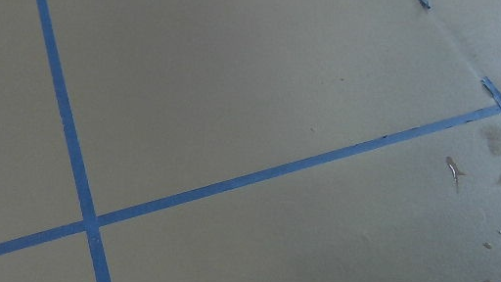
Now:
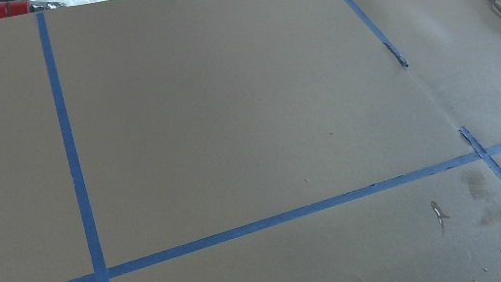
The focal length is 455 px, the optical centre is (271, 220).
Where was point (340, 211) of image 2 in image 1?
[347, 164]
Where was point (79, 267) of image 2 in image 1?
[67, 214]
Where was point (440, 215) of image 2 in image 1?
[455, 172]
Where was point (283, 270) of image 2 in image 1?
[284, 225]
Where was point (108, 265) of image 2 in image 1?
[98, 213]
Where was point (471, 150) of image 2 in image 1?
[492, 103]
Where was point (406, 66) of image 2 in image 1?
[428, 8]
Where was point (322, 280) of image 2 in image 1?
[325, 236]
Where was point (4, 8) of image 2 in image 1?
out of view
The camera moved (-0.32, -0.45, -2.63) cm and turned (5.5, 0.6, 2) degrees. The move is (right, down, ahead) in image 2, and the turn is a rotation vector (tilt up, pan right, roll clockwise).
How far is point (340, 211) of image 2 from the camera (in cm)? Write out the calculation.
In image 1: (347, 164)
Lens distortion: small
Corrected for the turn = (347, 164) rotated by (-5.5, -0.6, -2) degrees = (340, 205)
Shift in y = 205 - 211 = -6 px, too small to triangulate
Estimated depth ≈ 43.4 cm
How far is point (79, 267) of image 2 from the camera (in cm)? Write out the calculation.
In image 1: (67, 214)
Lens distortion: small
Corrected for the turn = (67, 214) rotated by (-5.5, -0.6, -2) degrees = (61, 265)
Shift in x = 61 - 79 = -18 px
Pixels from centre = 61 - 271 = -210 px
Depth = (focal length * move right - pixels from centre * move ahead) / shift = (455 * (-0.32) - (-210) * (-2.63)) / (-18) = (-145.6 - 552.3) / (-18) = -697.9 / (-18) = 38.8 cm
